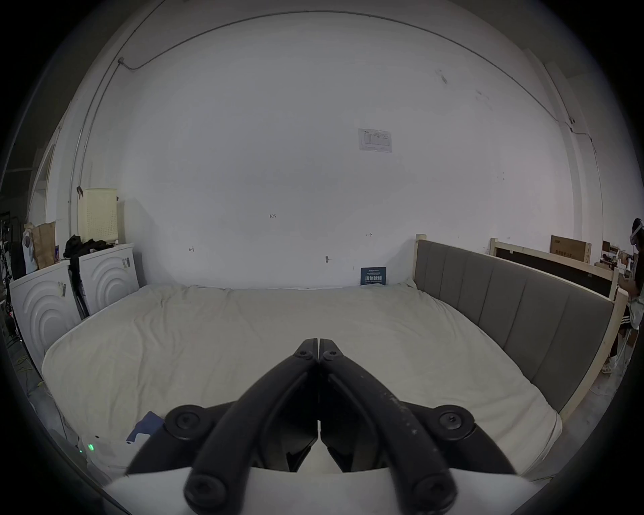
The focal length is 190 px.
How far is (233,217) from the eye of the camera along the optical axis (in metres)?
1.15

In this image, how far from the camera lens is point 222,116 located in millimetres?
1002

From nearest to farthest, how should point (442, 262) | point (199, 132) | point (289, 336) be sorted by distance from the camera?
point (289, 336) → point (442, 262) → point (199, 132)

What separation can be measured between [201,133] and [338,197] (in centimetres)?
113.8

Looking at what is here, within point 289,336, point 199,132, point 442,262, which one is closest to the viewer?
point 289,336

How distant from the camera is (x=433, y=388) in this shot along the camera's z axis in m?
0.37

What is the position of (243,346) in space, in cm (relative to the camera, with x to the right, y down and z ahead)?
(-27.7, 30.9, 58.7)

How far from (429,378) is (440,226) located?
1124 mm

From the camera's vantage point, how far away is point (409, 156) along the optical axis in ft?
3.63

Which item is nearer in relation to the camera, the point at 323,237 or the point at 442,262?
the point at 442,262

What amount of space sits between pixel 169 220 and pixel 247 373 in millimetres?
1317

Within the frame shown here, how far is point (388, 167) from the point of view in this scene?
3.681ft

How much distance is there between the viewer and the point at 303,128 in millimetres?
1056

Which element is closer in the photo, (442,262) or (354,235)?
(442,262)

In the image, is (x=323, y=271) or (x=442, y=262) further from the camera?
(x=323, y=271)

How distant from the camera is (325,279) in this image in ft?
4.09

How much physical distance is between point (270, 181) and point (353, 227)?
610 millimetres

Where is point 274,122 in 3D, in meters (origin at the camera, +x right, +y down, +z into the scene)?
(-0.319, -0.905, 1.039)

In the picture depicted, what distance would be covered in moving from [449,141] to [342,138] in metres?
0.87

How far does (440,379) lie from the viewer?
1.286 ft

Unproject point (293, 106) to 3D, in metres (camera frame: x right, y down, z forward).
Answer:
(-0.197, -1.027, 1.018)

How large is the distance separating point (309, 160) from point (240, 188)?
1.582 feet

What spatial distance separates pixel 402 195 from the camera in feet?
3.80
